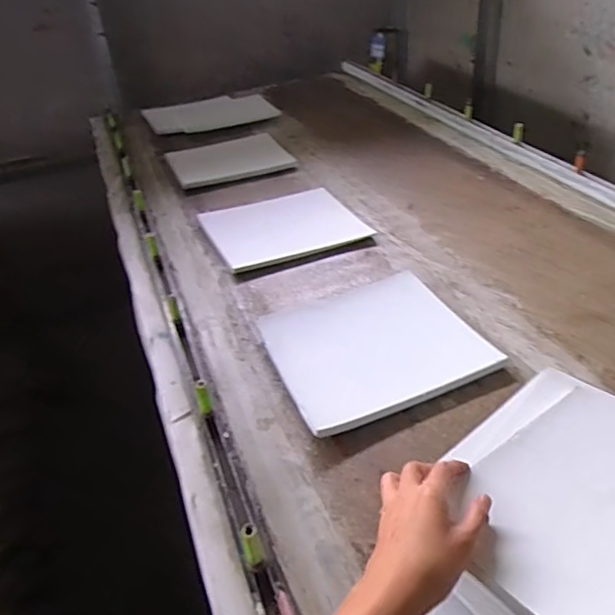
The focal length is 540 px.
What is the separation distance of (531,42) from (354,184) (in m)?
0.908

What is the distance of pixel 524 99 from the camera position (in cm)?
167.0

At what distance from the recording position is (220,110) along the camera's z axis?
156.8cm

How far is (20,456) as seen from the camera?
1262 mm

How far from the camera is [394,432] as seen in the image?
2.099 ft

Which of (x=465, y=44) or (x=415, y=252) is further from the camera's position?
(x=465, y=44)

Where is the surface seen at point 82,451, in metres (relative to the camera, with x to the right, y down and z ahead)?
(-0.514, 0.325, 1.280)

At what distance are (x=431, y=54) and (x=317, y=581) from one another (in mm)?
2444

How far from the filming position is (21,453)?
126.1 centimetres

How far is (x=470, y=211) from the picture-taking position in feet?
3.457

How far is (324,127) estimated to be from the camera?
1566 millimetres

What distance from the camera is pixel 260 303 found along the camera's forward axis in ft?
2.821

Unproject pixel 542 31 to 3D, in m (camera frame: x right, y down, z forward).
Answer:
(0.708, -0.831, 1.545)

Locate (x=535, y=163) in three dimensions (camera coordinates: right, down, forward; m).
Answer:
(0.499, -0.315, 1.145)

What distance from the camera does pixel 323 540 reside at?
545 millimetres

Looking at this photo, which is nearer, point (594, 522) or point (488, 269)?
point (594, 522)

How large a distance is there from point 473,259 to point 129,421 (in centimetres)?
89.7

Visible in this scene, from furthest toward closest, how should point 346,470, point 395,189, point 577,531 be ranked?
point 395,189 > point 346,470 > point 577,531

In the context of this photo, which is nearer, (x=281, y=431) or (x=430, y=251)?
(x=281, y=431)

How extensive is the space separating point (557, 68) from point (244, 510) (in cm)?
157.7

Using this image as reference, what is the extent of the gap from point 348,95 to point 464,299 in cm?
118.9

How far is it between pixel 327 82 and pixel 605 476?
1.747 meters

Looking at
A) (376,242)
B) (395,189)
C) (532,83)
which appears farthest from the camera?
(532,83)
